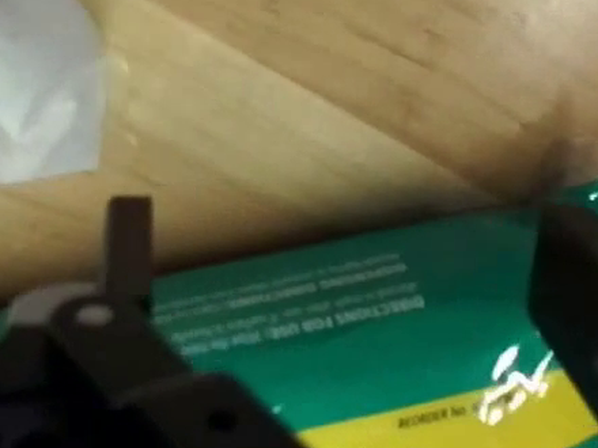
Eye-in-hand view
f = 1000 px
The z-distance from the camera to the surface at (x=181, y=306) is 20.9 cm.
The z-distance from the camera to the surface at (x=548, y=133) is 25.4 cm.
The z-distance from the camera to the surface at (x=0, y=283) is 23.5 cm.
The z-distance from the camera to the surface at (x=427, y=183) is 25.3 cm.
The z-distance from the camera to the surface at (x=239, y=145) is 23.2 cm.
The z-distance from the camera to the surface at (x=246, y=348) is 19.9 cm.
